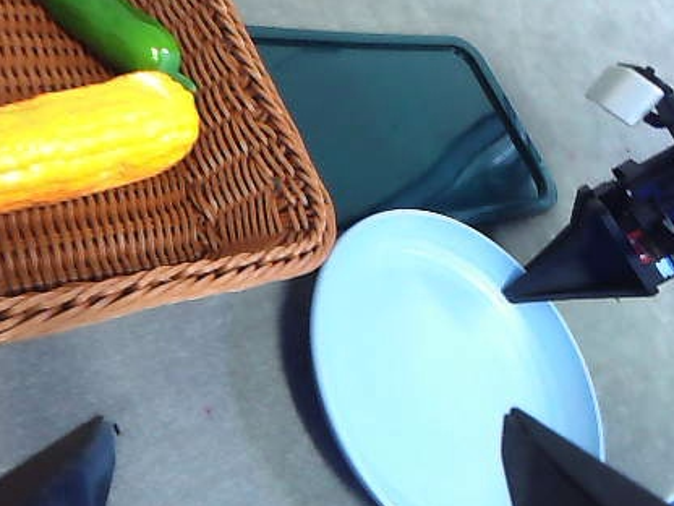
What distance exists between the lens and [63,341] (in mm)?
317

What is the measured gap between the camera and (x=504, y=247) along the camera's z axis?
20.48 inches

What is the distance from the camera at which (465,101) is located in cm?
57.8

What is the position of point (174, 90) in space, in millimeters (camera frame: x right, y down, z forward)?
(-76, -76, 341)

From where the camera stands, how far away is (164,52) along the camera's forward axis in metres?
0.366

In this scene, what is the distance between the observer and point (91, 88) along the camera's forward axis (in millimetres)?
320

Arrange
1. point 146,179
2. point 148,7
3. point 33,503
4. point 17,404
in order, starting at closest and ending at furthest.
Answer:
1. point 33,503
2. point 17,404
3. point 146,179
4. point 148,7

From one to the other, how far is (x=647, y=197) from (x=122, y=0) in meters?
0.301

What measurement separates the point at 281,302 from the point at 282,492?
0.099 metres

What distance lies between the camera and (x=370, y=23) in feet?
1.854

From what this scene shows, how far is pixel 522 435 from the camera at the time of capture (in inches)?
4.34

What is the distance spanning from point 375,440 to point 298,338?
6.5cm

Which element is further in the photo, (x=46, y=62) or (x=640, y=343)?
(x=640, y=343)

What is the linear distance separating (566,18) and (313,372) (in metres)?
0.551

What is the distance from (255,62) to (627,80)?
0.199 meters

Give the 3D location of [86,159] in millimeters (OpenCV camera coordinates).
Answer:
(-104, -39, 301)

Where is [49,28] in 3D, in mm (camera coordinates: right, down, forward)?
(-149, -116, 378)

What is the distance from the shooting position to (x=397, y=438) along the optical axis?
388 millimetres

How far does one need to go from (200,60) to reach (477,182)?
23.4 centimetres

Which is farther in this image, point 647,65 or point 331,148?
point 647,65

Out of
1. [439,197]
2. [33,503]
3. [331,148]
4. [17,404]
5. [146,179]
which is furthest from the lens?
[439,197]

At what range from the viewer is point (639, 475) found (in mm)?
479

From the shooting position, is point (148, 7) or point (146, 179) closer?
point (146, 179)
